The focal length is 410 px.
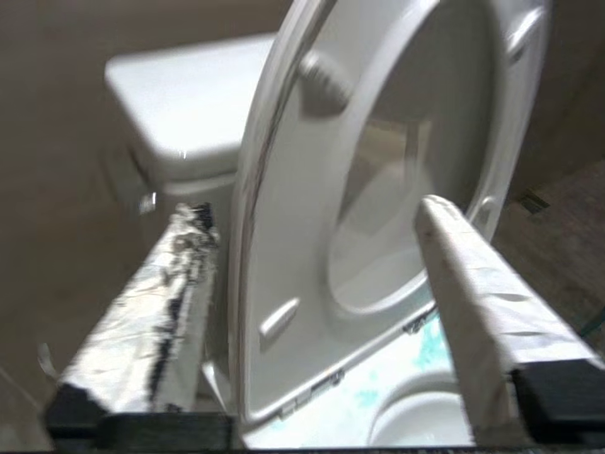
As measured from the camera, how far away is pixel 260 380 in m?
0.362

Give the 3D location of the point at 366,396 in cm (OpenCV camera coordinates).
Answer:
(7.2, 19.3, 46.4)

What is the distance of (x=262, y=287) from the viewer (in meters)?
0.293

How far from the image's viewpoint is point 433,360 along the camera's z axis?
504 mm

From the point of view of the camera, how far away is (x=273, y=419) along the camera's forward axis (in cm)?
42.4

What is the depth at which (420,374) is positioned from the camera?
49.3 centimetres

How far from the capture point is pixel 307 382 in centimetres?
42.9

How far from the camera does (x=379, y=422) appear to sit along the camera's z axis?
1.553ft

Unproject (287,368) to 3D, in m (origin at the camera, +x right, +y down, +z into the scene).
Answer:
(-0.015, 0.133, 0.383)

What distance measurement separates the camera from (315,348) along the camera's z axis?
1.296 ft

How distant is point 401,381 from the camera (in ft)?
1.584
